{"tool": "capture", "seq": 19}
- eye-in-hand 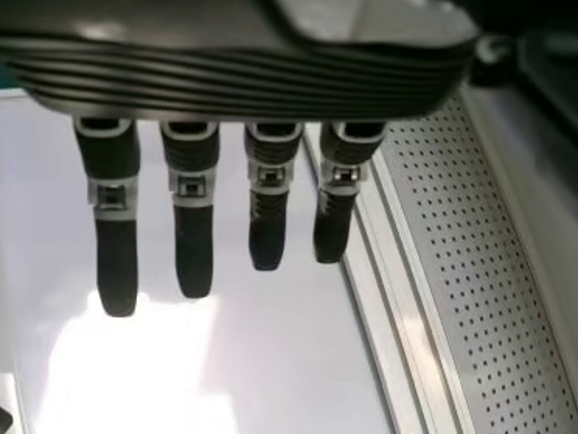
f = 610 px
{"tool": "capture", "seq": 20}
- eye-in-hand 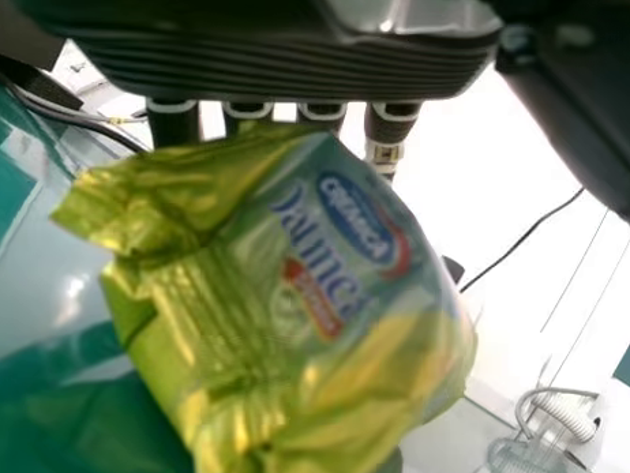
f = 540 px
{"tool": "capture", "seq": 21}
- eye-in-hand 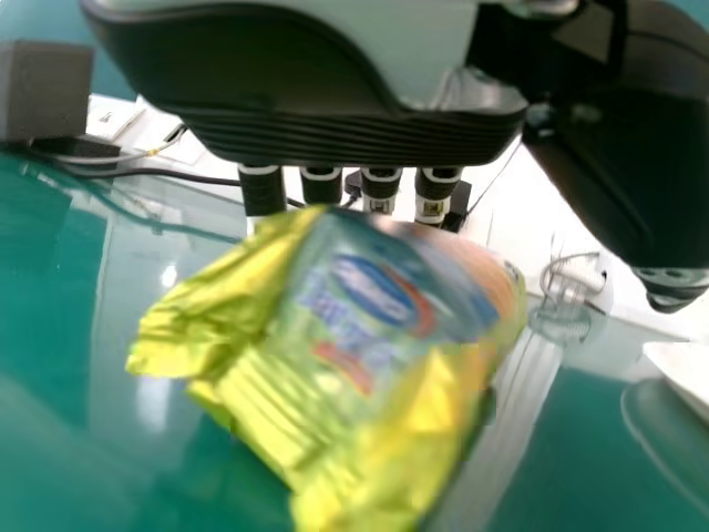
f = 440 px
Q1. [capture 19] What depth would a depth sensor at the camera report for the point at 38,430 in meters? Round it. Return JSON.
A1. {"estimate_m": 0.59}

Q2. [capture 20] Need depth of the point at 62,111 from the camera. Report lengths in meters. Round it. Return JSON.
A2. {"estimate_m": 0.51}

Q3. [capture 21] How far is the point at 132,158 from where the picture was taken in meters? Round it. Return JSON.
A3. {"estimate_m": 0.50}

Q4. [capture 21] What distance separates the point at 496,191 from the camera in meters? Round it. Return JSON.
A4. {"estimate_m": 0.55}

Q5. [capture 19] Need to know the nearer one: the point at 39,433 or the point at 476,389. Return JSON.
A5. {"estimate": "point at 39,433"}

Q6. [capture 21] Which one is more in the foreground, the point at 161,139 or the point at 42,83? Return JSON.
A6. {"estimate": "point at 42,83"}

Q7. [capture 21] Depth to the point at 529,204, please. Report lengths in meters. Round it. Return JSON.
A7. {"estimate_m": 0.55}

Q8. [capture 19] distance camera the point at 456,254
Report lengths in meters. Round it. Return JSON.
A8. {"estimate_m": 0.94}

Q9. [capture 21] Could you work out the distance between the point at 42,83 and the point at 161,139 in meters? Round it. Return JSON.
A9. {"estimate_m": 0.21}

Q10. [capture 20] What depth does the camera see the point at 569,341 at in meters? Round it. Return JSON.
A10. {"estimate_m": 0.54}

